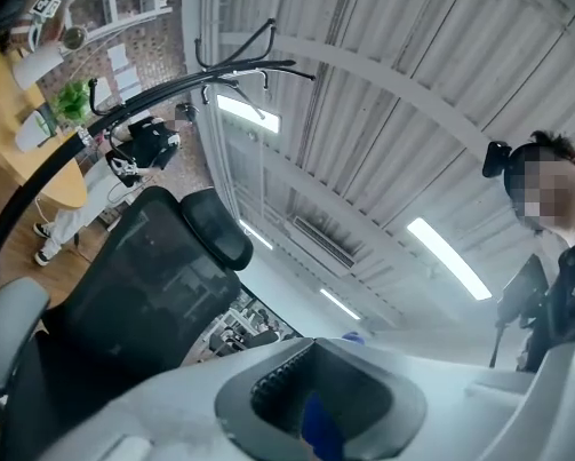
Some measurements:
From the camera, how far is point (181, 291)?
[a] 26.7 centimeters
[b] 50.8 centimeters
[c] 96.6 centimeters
b

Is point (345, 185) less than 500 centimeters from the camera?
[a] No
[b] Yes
b

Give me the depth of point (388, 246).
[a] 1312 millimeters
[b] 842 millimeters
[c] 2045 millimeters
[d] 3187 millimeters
c

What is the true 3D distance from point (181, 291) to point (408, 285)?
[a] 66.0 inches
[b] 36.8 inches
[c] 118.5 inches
c

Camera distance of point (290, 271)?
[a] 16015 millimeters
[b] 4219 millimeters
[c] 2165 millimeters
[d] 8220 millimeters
b

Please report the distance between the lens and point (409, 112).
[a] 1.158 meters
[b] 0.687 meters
a

